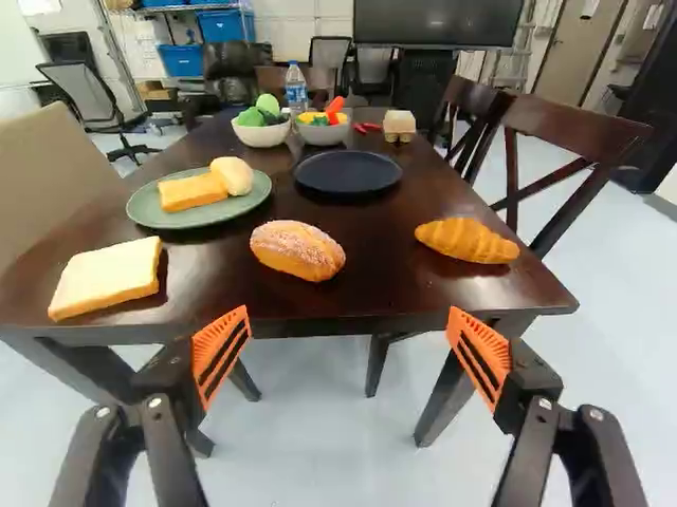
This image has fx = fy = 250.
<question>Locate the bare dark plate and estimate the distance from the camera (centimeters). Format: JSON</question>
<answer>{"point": [348, 170], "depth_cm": 60.5}</answer>
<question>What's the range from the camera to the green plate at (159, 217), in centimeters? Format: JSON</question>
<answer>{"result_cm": 42.5}</answer>
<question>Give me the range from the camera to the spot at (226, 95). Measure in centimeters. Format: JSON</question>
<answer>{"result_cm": 253.4}</answer>
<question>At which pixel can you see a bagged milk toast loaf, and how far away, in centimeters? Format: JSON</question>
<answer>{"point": null, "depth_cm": null}</answer>
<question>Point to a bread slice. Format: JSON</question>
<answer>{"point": [107, 278]}</answer>
